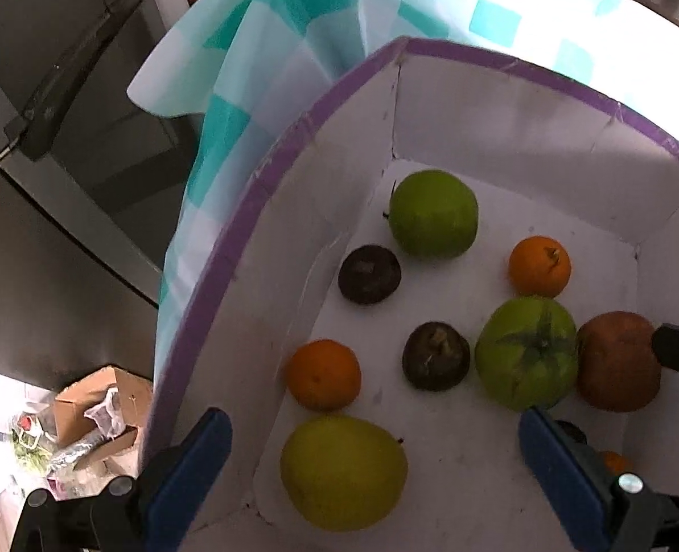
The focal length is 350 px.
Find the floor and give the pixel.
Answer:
(11, 519)

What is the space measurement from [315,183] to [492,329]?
0.403ft

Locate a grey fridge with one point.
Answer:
[25, 137]

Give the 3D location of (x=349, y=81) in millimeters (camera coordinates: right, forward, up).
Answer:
(3, 171, 107)

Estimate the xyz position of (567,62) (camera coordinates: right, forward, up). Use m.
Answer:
(0.266, 0.305, 0.277)

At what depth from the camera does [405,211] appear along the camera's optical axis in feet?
0.681

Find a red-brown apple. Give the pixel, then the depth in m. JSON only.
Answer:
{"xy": [616, 360], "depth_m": 0.149}

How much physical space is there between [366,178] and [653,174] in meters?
0.222

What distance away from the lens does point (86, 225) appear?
378 millimetres

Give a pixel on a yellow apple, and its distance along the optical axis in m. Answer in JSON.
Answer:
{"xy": [341, 471], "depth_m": 0.144}

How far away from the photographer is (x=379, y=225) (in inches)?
10.09

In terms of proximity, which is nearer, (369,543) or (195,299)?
(195,299)

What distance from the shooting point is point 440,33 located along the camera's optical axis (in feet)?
0.825

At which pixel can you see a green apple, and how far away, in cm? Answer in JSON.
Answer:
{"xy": [433, 213], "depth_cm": 20.3}

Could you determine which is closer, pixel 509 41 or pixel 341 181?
pixel 341 181

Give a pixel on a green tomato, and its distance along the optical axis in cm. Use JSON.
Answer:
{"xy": [527, 360], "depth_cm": 15.4}

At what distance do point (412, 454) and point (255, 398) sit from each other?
99 mm

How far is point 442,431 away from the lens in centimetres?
19.1

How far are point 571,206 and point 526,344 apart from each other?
0.162 m

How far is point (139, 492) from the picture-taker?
0.061m

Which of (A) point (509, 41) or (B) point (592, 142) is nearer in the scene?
(B) point (592, 142)

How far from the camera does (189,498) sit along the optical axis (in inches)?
2.85

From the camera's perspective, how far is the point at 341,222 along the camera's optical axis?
22.9 cm
